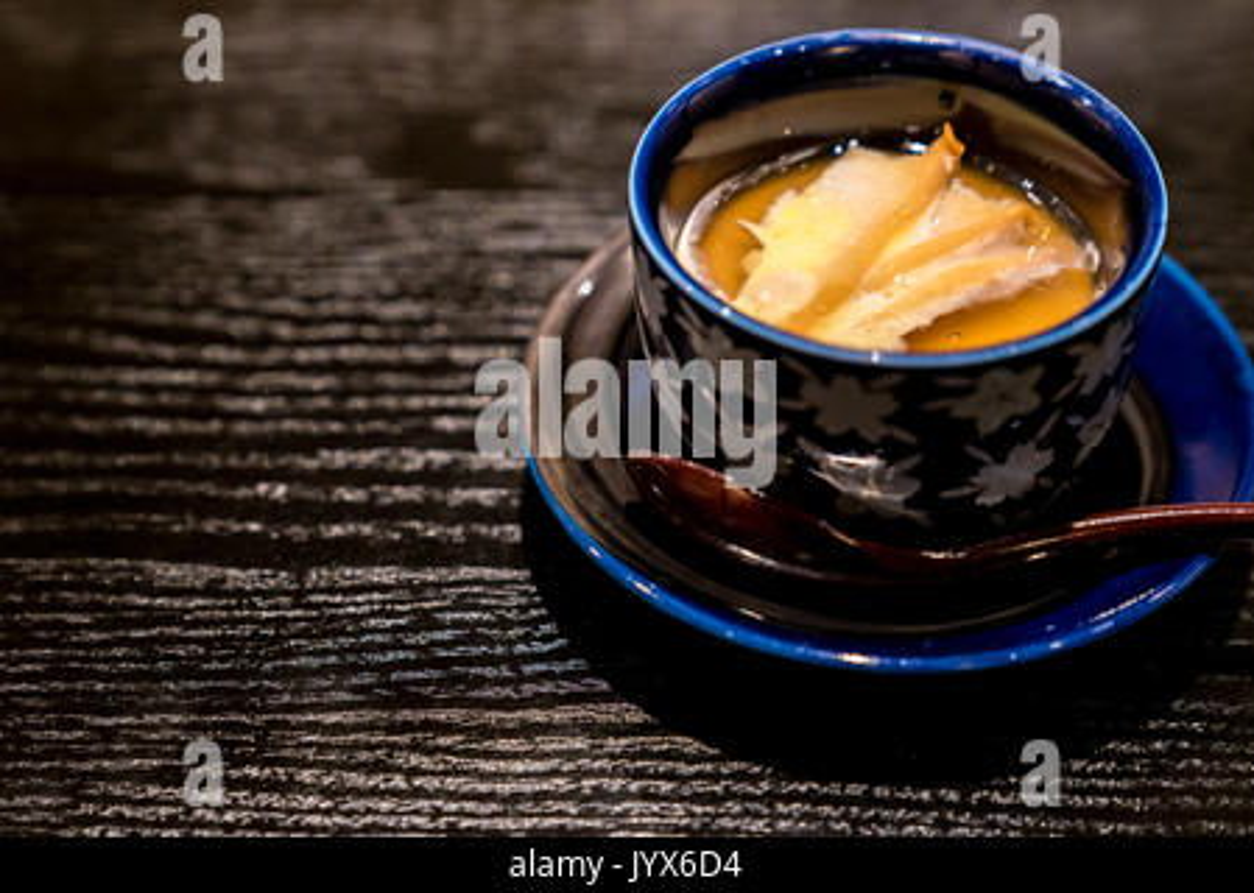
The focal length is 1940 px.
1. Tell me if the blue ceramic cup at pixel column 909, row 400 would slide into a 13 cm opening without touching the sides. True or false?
True.
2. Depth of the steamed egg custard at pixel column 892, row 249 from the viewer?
30.2 cm.
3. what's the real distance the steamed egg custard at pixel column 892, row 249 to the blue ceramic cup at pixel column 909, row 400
4.5 cm.
